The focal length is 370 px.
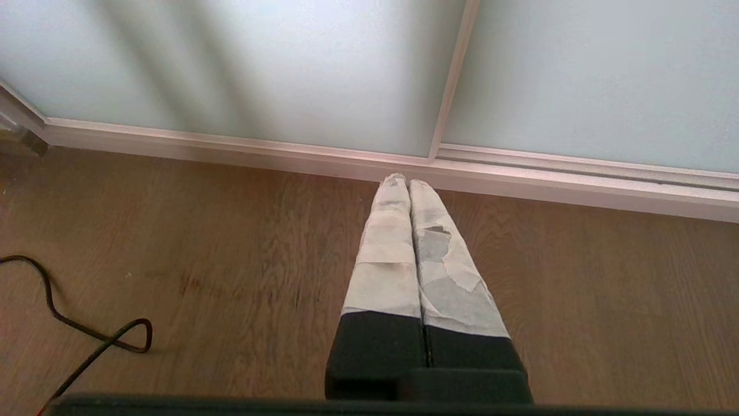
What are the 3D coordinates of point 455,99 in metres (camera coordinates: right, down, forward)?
(0.125, -0.166, 0.564)

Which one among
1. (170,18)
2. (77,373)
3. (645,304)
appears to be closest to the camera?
(170,18)

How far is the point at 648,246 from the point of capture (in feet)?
2.40

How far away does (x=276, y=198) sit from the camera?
2.523ft

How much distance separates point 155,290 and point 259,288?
7.61 inches

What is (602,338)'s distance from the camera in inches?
25.95

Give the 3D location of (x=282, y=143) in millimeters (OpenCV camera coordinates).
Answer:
(-181, -130, 737)

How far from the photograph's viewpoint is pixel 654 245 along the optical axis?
733mm

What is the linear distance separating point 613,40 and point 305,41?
0.39 meters

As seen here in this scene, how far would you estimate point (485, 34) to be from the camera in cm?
46.0

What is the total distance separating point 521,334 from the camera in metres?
0.66

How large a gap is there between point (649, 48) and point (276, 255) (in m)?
0.66

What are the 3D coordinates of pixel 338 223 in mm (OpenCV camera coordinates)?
(-71, 30, 748)

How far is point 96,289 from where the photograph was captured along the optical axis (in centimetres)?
68.3

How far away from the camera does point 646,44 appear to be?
447 millimetres

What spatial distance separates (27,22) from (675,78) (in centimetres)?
91.5

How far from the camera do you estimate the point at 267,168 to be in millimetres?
794

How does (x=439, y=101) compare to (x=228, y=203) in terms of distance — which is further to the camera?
(x=228, y=203)

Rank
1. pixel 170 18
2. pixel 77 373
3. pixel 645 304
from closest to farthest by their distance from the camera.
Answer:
pixel 170 18 < pixel 77 373 < pixel 645 304

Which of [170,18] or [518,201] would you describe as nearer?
[170,18]

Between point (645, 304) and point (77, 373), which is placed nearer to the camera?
point (77, 373)

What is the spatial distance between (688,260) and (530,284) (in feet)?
1.07

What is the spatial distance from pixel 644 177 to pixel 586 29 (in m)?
0.37
